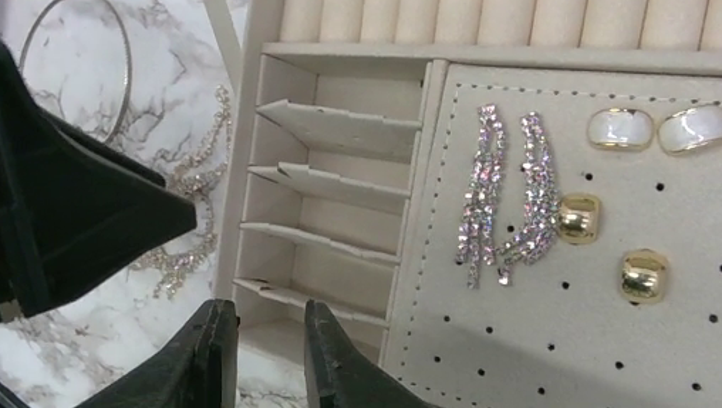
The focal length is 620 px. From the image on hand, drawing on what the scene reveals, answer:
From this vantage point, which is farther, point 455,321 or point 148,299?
point 148,299

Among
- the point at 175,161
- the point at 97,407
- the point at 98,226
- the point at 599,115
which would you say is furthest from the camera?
the point at 175,161

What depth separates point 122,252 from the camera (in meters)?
0.25

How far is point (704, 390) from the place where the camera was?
0.15m

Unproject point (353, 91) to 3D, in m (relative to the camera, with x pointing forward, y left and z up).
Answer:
(0.218, 0.003, 0.039)

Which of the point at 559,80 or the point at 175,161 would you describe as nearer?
the point at 559,80

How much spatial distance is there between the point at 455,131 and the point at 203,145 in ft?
0.59

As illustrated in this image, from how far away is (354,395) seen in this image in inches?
3.36

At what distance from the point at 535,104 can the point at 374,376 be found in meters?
0.10

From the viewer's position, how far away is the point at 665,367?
0.15 m

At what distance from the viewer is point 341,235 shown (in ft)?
0.75

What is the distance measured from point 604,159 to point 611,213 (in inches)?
0.54

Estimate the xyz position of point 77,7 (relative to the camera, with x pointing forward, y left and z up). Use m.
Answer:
(0.370, 0.176, 0.122)

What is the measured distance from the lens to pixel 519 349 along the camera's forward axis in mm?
167

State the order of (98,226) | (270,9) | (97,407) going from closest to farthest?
(97,407) → (270,9) → (98,226)

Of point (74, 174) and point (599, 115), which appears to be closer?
point (599, 115)

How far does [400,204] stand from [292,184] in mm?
43

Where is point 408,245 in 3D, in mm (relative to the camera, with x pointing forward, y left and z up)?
(185, -14, -12)

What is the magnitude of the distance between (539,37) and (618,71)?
0.02 m

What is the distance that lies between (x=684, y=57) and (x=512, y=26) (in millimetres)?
44

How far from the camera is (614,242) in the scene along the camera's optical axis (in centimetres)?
16.0

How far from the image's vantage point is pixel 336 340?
11.2 cm

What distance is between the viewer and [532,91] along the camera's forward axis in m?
0.17
